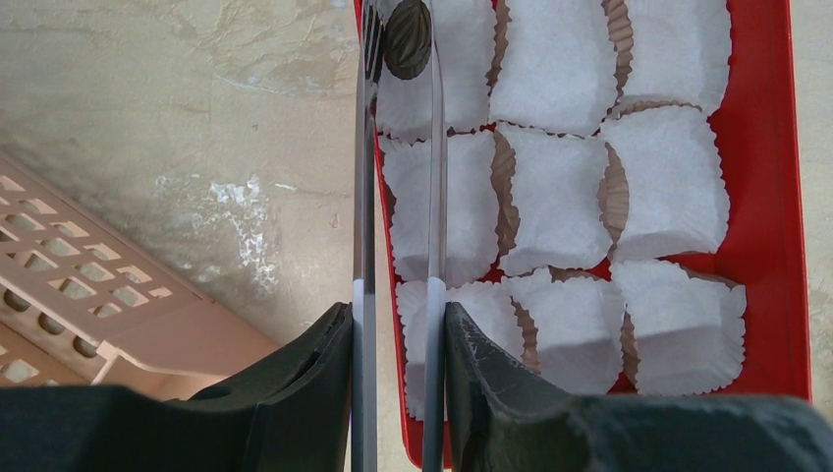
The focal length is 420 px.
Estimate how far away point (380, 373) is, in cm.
25.9
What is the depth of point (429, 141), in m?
0.232
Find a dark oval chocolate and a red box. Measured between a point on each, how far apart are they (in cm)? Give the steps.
Dark oval chocolate: pixel (409, 22), depth ≈ 18.3 cm
Red box: pixel (758, 258), depth ≈ 22.2 cm
Gap across the image ≈ 21.2 cm
Depth gap = 22.2 - 18.3 = 3.9 cm
Straight-line distance = sqrt(gap across the image^2 + depth gap^2) = sqrt(21.2^2 + 3.9^2) = 21.6 cm
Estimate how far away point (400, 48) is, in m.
0.188
